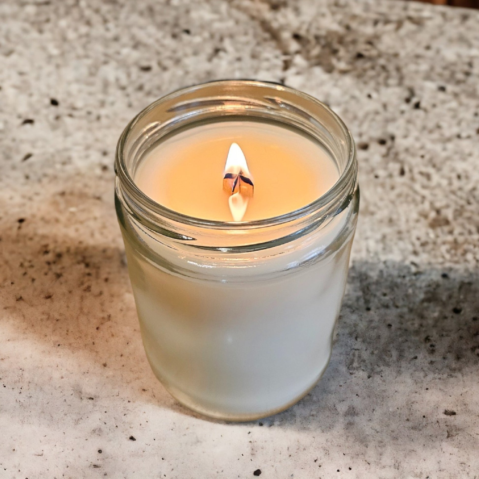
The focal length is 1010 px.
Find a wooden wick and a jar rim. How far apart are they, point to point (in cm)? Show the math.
Wooden wick: pixel (238, 184), depth: about 34.7 cm
Jar rim: pixel (243, 225), depth: about 31.7 cm
Difference across the image: about 1.5 cm
Depth difference = 34.7 - 31.7 = 3.0 cm
Total distance = sqrt(difference across the image^2 + depth difference^2) = sqrt(1.5^2 + 3.0^2) = 3.4 cm
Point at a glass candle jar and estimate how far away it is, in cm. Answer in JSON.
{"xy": [237, 271], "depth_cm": 33.0}
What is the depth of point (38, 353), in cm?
41.2
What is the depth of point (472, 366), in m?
0.407
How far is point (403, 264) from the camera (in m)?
0.452
